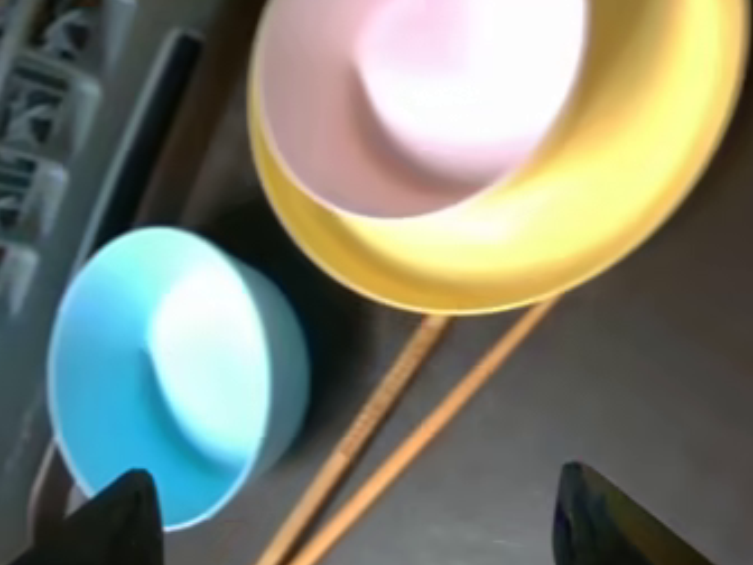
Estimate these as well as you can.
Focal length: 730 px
How far forward along the approach axis does the round yellow plate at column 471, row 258 sit relative to the gripper's fingertips?

6.8 inches in the pointing direction.

Should the hand be moved left or right to match up with the round yellow plate?

Right!

How much more must the gripper move forward for its fingers to be level with the light blue bowl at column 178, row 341?

About 8.7 inches along the axis.

Horizontal alignment with the light blue bowl requires moving which way, left or right?

I'm going with left.

